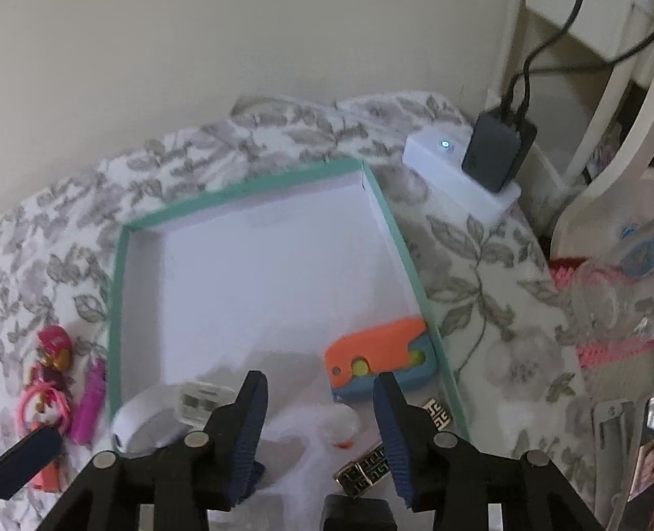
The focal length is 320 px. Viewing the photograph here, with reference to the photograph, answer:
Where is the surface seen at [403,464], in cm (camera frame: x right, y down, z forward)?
(2.1, 5.3, 7.2)

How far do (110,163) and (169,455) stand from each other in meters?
0.442

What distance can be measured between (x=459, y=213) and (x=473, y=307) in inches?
3.66

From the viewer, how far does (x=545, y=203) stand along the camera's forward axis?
324mm

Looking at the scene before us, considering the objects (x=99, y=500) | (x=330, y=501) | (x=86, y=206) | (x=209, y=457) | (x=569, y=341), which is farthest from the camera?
(x=86, y=206)

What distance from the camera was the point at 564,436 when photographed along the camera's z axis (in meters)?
0.168

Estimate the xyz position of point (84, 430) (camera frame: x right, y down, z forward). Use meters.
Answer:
(-0.201, 0.131, 0.181)

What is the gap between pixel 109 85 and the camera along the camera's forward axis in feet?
1.014

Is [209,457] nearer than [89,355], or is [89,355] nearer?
[209,457]

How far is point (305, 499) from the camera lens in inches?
6.47

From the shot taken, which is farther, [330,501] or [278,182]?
[278,182]

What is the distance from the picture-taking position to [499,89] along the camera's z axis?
0.380 m

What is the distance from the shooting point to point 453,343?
0.215 meters

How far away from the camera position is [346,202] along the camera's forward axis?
280 millimetres

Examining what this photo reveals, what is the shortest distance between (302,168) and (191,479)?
0.248 m

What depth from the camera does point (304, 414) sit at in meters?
0.194

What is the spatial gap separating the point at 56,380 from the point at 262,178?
0.268 meters
